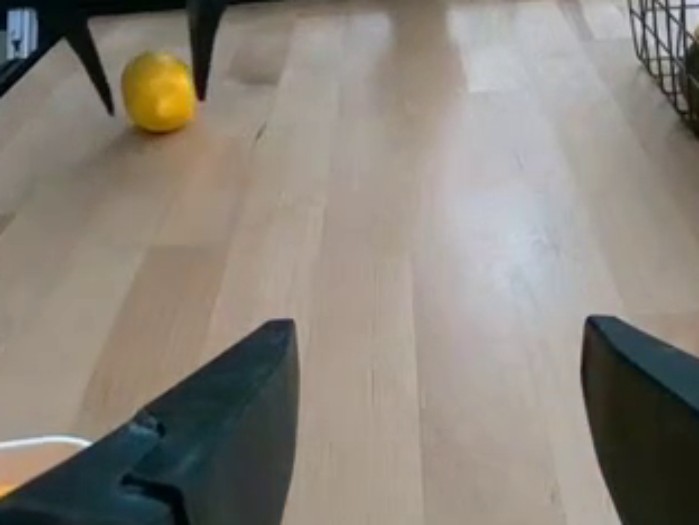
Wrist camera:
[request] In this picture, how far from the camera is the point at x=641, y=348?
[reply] 0.093 meters
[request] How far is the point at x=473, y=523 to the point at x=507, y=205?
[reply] 0.199 meters
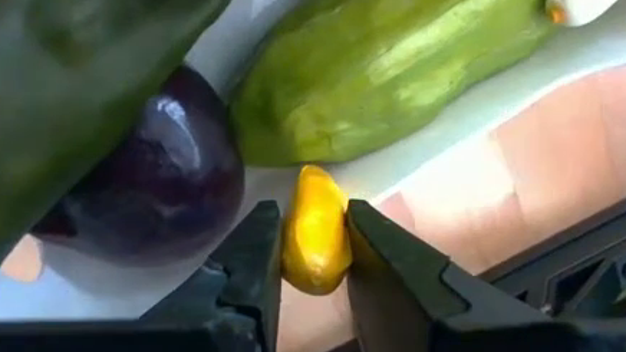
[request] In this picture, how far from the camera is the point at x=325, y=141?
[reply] 0.125 meters
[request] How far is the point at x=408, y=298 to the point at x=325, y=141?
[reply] 0.062 meters
